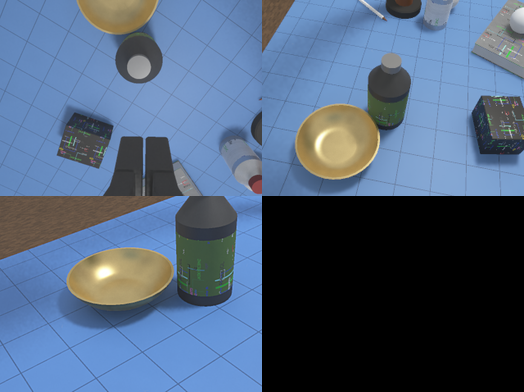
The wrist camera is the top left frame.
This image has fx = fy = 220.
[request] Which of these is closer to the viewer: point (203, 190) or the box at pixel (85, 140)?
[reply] box at pixel (85, 140)
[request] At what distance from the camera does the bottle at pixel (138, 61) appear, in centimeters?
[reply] 27.7
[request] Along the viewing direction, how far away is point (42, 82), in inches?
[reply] 17.7
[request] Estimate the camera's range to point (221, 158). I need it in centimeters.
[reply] 49.5
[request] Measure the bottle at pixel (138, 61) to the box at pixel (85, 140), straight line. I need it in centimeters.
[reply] 21.5
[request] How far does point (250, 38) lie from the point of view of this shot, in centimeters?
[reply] 40.5
